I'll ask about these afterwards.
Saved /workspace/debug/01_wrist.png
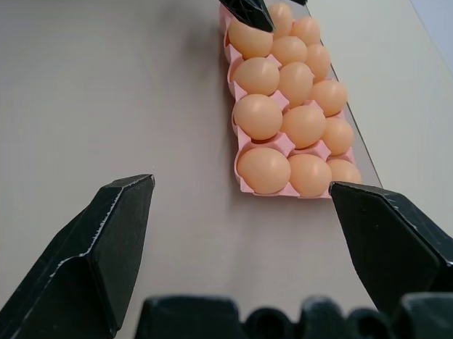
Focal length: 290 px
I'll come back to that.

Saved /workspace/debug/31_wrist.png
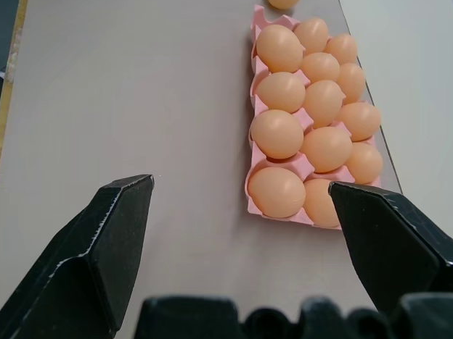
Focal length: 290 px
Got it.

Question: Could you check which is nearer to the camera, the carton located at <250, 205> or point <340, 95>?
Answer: The carton located at <250, 205>.

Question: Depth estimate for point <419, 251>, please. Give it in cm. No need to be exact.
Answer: 6 cm.

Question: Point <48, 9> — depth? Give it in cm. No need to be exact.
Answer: 23 cm.

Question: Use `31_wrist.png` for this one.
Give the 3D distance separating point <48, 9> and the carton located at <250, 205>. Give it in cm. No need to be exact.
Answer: 23 cm.

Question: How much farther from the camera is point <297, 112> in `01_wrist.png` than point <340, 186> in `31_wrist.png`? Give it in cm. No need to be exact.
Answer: 17 cm.

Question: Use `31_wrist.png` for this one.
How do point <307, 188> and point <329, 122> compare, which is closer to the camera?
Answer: Point <307, 188>.

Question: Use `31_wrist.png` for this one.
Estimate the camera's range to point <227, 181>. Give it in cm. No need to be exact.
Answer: 24 cm.

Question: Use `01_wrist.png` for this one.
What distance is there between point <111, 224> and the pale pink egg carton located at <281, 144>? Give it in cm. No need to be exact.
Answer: 21 cm.

